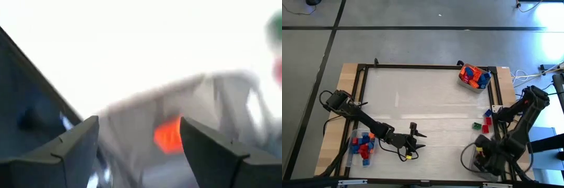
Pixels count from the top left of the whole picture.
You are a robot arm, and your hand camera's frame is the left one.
do i go right to grab the orange block located at [167, 136]?
Answer: Yep.
Along the line the hand is pointing, how far ahead of the fingertips does the orange block located at [167, 136] lie in cm?
Answer: Approximately 12.8 cm.
What's the vertical misalignment between the gripper heading and the orange block located at [167, 136], seen in the wrist cam in cm?
Answer: Down: 10.0 cm.
